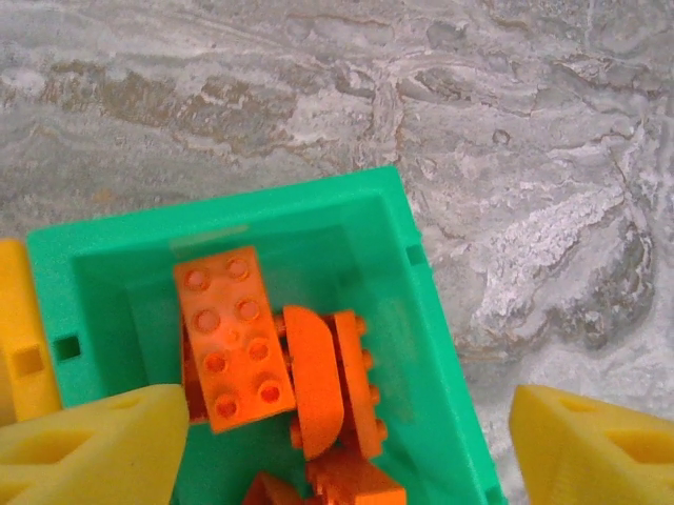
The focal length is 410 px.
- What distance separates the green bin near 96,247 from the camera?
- Roughly 11.9 cm
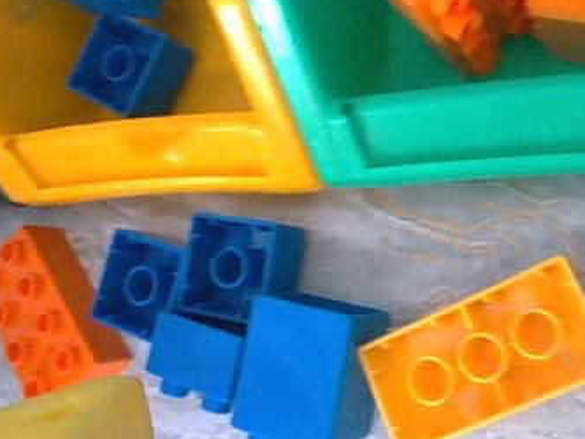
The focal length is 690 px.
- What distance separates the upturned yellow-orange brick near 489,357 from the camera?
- Roughly 18.6 cm
